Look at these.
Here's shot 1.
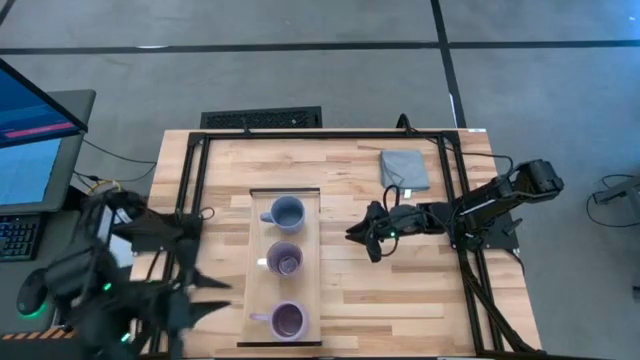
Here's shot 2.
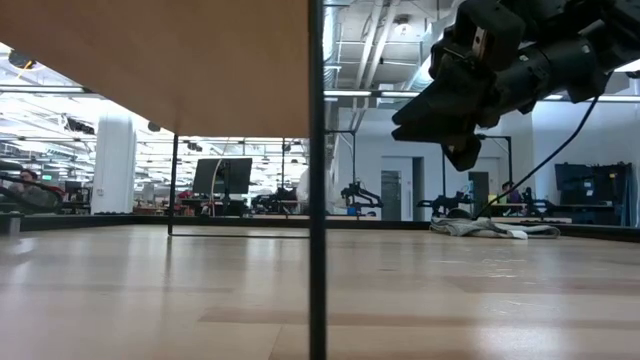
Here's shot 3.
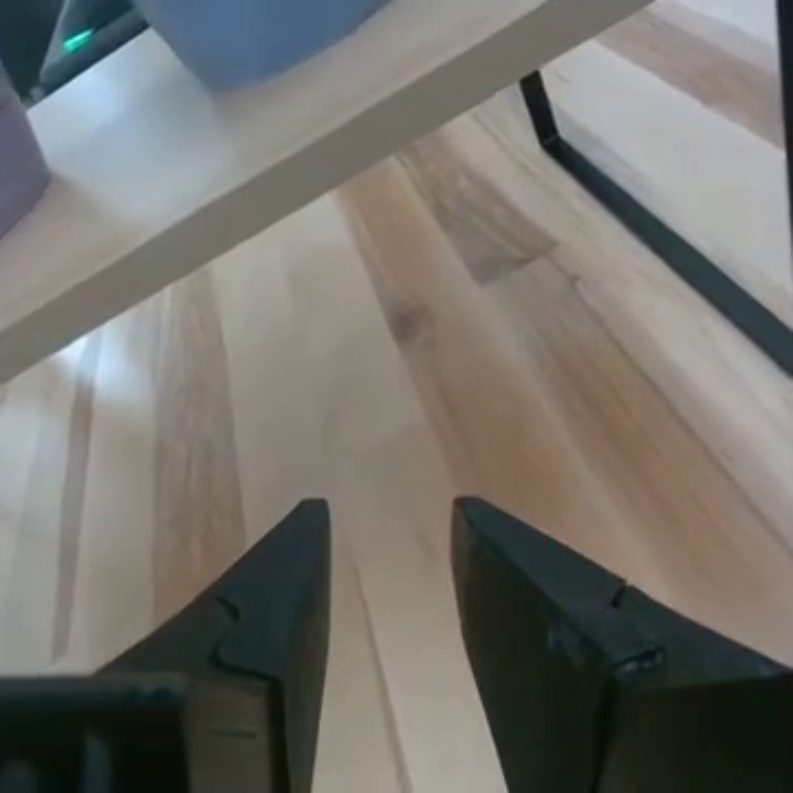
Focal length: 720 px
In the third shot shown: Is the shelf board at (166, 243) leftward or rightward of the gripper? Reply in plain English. Relative to the gripper, the shelf board at (166, 243) is on the left.
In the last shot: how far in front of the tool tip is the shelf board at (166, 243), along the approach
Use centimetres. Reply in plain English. Measured along the approach axis, the fingertips are short of the shelf board at (166, 243) by 7cm.
